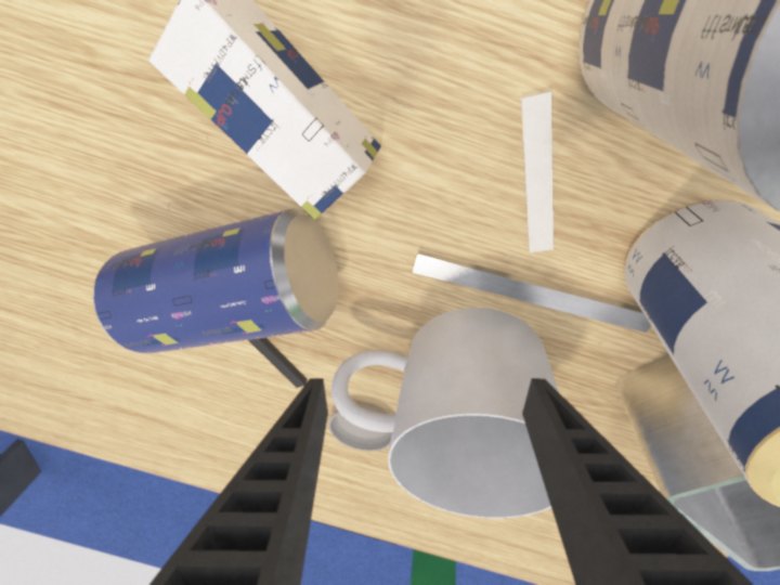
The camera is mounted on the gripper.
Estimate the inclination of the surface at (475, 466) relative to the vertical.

1 degree

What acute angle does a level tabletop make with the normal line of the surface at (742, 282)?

0 degrees

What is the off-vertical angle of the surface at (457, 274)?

90 degrees

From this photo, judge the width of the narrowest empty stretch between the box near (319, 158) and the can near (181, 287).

1.5 cm

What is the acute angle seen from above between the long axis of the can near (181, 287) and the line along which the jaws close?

17 degrees

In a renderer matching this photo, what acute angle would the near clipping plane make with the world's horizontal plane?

37 degrees

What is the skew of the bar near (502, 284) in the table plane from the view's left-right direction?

12 degrees

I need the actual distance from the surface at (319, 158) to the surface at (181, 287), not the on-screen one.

9.7 cm

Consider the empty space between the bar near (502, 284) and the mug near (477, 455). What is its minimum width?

1.5 cm

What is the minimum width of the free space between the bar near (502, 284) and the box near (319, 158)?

5.8 cm

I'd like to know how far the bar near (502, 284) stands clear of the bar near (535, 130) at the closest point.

1.8 cm

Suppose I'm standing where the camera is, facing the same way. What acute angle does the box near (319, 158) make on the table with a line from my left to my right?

47 degrees

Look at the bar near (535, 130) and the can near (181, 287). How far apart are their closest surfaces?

11.2 cm

